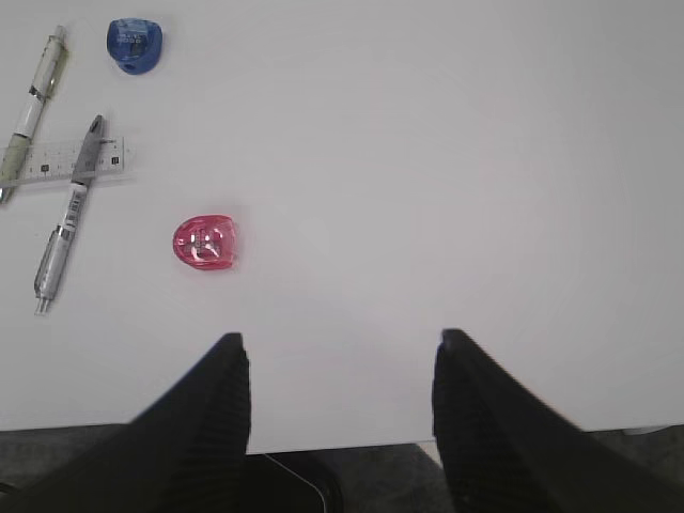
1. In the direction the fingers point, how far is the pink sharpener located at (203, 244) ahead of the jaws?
~23 cm
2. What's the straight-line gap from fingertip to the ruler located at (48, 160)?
~34 cm
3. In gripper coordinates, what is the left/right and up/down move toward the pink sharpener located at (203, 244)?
left 9 cm, down 8 cm
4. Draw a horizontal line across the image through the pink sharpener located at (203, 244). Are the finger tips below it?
yes
